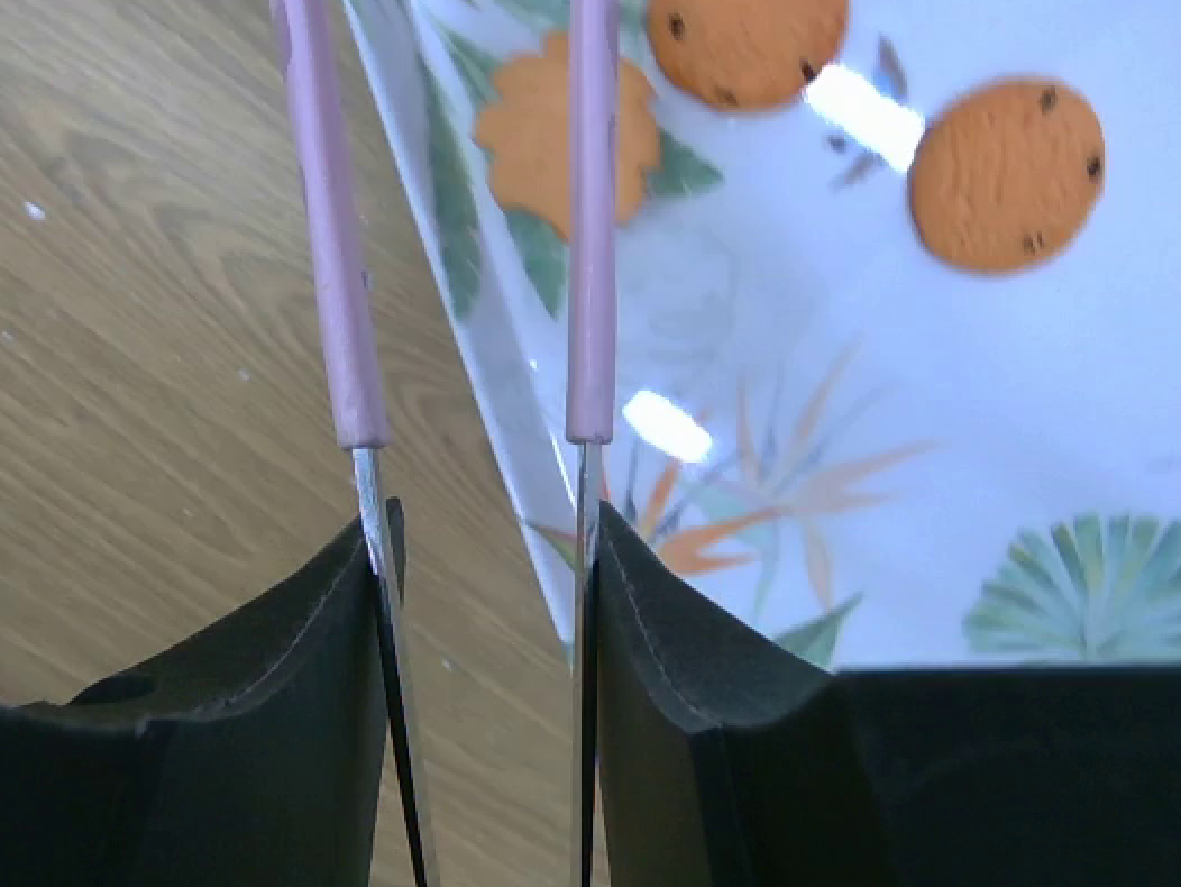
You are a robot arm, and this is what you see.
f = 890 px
In camera coordinates, the scallop-edged orange cookie at 1006,174 has a depth of 0.196 m.
The width of the scallop-edged orange cookie at 1006,174 is 0.042 m.
Looking through the camera, the leaf-print tray at 912,461 is about 0.227 m away.
The Euclidean distance from the scallop-edged orange cookie at 1006,174 to the leaf-print tray at 912,461 measures 0.074 m.
